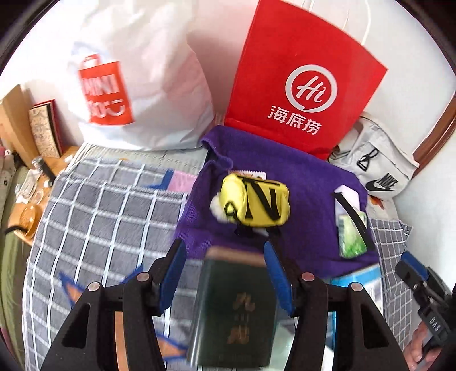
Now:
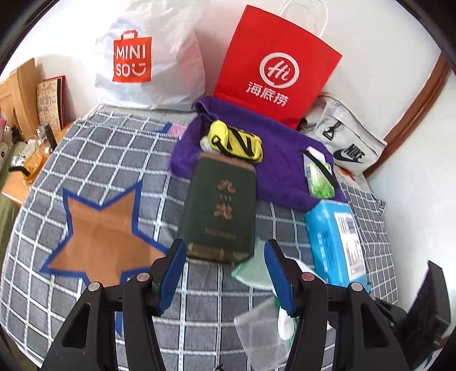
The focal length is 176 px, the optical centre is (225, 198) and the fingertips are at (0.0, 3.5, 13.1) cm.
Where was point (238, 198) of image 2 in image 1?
[257, 314]
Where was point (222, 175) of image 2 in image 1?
[239, 285]
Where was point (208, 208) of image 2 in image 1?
[222, 331]
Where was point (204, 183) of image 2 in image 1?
[217, 294]
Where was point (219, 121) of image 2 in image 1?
[234, 175]
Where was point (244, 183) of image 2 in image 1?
[266, 291]
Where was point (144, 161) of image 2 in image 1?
[141, 237]
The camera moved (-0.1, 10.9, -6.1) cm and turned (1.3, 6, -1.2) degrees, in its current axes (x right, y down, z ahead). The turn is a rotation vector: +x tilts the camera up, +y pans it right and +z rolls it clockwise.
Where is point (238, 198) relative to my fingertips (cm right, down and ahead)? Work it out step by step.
Same point in image 1: (257, 314)
Lens distortion: too large to triangulate
Estimated depth ≈ 19.2 cm
Right of the camera = (x - centre x) · depth / focal length = (238 - 225) · 19.2 / 176 = 1.4 cm
Down from the camera = (y - centre y) · depth / focal length = (198 - 198) · 19.2 / 176 = 0.0 cm
Offset = (right, down, depth) - fingertips = (1.4, 0.0, 19.2) - (0.0, 3.5, 13.1) = (1.4, -3.5, 6.1) cm
Between the fingers? no
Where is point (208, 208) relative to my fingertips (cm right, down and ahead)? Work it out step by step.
Same point in image 1: (222, 331)
Lens distortion: too large to triangulate
Estimated depth ≈ 17.4 cm
Right of the camera = (x - centre x) · depth / focal length = (208 - 225) · 17.4 / 176 = -1.7 cm
Down from the camera = (y - centre y) · depth / focal length = (208 - 198) · 17.4 / 176 = 1.0 cm
Offset = (right, down, depth) - fingertips = (-1.7, 1.0, 17.4) - (0.0, 3.5, 13.1) = (-1.7, -2.5, 4.3) cm
Between the fingers? no
